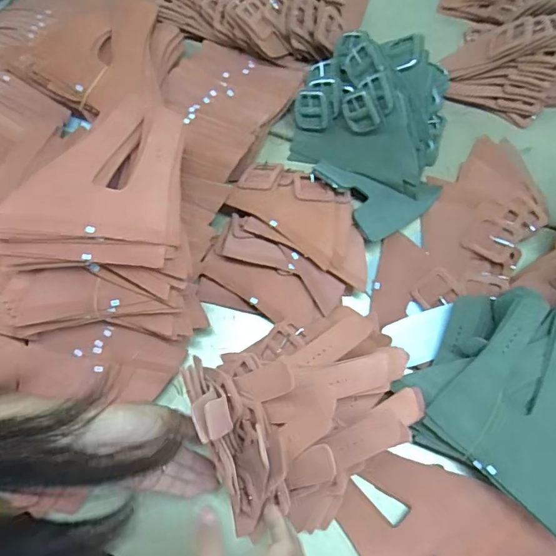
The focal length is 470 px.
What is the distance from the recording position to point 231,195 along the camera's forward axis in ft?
1.818

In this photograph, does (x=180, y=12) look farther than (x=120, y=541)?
Yes

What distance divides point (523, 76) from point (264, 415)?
52.0 cm

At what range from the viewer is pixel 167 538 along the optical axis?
49.1 cm

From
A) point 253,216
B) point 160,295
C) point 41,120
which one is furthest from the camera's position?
point 41,120

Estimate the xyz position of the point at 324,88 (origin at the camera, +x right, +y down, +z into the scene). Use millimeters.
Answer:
(57, -231, 570)

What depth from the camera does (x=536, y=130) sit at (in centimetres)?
61.1

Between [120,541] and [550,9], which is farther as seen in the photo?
[550,9]

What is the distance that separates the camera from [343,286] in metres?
0.538

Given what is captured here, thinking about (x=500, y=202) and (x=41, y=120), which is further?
(x=41, y=120)

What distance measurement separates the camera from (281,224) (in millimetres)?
528

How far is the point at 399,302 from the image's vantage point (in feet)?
1.786

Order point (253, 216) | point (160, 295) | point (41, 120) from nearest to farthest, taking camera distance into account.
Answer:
1. point (160, 295)
2. point (253, 216)
3. point (41, 120)

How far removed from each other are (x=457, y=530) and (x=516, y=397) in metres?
0.149

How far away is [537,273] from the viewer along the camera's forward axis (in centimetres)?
52.0

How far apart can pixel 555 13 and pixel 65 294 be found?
671 millimetres

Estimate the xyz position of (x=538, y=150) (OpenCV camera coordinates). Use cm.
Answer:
(33.6, -16.4, 60.2)

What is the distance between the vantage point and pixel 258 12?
61.6 centimetres

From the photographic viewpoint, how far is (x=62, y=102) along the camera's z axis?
0.608 metres

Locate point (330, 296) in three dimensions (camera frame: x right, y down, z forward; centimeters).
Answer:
(6.1, 2.1, 54.1)

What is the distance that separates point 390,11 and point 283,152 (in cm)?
28.2

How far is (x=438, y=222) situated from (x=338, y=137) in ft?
0.536

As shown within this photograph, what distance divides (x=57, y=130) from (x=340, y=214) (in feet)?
1.268
